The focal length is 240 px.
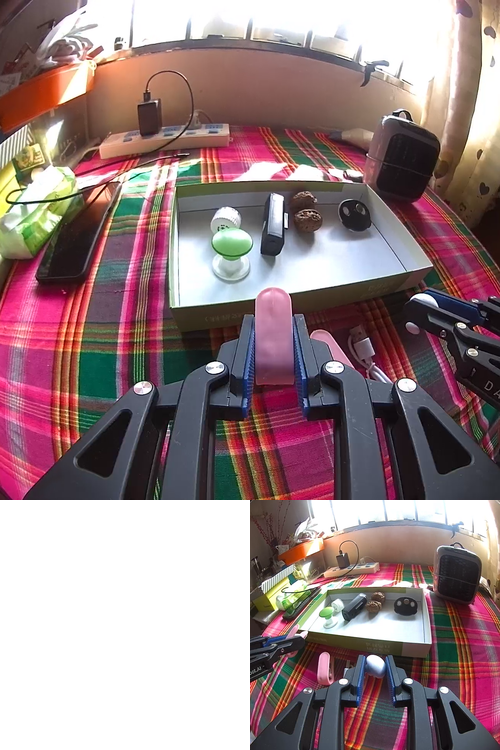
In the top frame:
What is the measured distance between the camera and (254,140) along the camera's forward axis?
17.37 inches

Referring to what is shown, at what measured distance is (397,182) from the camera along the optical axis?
299 mm

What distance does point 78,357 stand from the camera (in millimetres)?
139

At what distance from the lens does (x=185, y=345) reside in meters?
0.160

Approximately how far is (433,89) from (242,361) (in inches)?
26.74

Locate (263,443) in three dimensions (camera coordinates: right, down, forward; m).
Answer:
(0.005, 0.123, 0.114)

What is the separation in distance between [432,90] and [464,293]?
0.508m

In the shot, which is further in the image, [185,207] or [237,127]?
[237,127]

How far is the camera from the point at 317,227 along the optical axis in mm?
241

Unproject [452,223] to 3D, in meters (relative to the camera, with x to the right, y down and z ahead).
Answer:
(0.378, -0.057, 0.324)

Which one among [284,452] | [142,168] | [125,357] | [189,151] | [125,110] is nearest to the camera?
[284,452]

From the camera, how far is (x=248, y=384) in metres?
0.073

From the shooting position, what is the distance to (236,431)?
0.120m

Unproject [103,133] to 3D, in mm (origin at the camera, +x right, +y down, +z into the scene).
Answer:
(-379, -298, 465)

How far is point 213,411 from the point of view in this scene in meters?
0.062

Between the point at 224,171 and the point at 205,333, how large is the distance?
243mm

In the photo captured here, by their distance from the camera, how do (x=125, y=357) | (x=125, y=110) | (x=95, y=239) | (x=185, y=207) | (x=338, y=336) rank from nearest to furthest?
(x=125, y=357)
(x=338, y=336)
(x=95, y=239)
(x=185, y=207)
(x=125, y=110)

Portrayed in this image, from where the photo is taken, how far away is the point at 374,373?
5.59 inches

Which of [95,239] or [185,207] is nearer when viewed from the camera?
[95,239]

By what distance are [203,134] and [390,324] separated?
40.1 cm

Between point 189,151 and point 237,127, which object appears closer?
point 189,151

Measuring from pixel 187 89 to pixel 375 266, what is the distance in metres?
0.531

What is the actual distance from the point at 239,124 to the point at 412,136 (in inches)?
15.76
